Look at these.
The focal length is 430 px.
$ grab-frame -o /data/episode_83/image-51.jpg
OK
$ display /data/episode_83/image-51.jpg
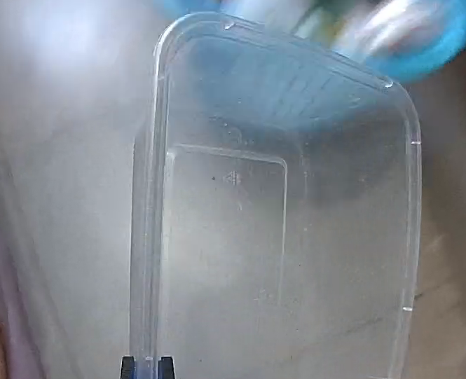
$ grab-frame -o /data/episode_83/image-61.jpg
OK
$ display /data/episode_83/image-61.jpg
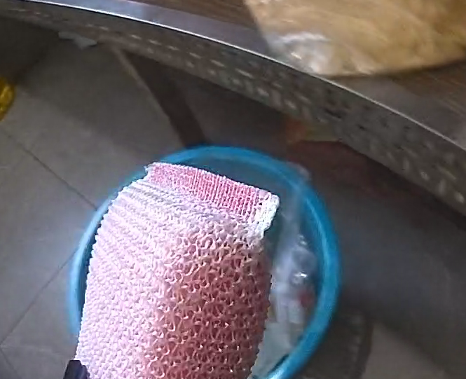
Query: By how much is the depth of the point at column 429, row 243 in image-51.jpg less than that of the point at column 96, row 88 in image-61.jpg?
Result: 429mm
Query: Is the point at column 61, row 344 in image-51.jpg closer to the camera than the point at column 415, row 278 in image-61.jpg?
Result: yes
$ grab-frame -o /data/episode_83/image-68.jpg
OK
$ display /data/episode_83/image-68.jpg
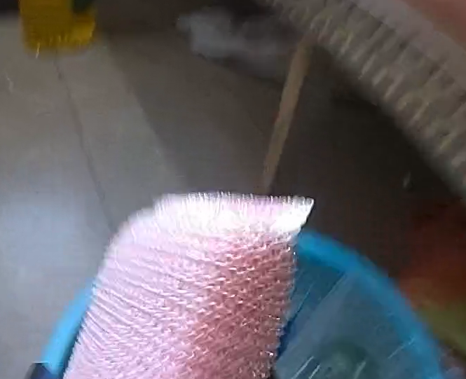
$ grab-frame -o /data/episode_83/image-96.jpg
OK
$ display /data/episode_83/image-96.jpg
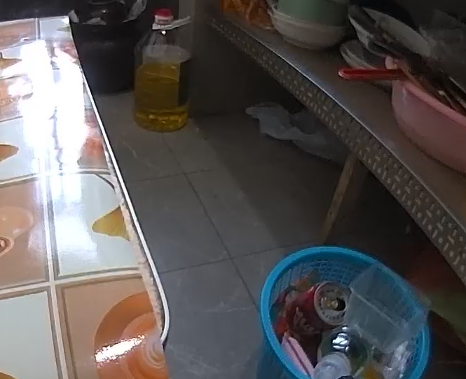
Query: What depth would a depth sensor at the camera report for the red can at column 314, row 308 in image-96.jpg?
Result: 543mm
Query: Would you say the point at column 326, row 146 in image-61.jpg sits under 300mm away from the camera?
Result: no
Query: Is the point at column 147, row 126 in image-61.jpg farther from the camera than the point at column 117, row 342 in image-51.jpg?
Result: yes
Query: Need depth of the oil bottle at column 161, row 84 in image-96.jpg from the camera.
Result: 1163mm
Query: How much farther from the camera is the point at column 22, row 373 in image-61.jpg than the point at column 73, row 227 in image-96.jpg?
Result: 346mm
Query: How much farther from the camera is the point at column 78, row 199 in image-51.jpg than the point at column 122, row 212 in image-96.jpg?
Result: 177mm
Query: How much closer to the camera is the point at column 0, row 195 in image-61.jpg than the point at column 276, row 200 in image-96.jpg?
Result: 245mm
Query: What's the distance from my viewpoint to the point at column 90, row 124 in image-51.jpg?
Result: 464mm
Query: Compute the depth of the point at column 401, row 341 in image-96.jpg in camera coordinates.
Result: 489mm
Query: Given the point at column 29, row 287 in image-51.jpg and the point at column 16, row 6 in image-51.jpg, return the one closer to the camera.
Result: the point at column 29, row 287 in image-51.jpg
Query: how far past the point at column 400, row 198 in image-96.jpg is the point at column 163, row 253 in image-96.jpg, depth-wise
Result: 267mm
